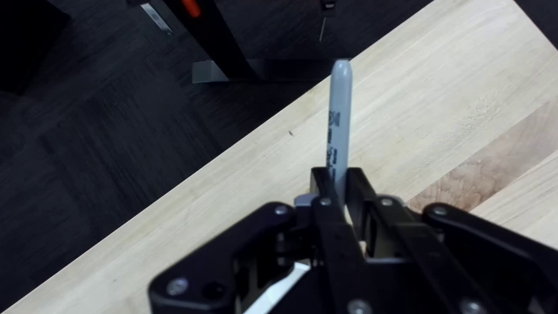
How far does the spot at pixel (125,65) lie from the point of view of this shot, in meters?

1.315 meters

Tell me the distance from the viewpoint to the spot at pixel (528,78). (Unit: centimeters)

32.3 centimeters

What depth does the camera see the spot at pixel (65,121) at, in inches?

52.2 inches

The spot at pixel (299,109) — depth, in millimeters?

341 millimeters

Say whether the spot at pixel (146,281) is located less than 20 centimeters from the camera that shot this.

No

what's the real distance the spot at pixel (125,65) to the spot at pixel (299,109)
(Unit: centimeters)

122.1 centimeters

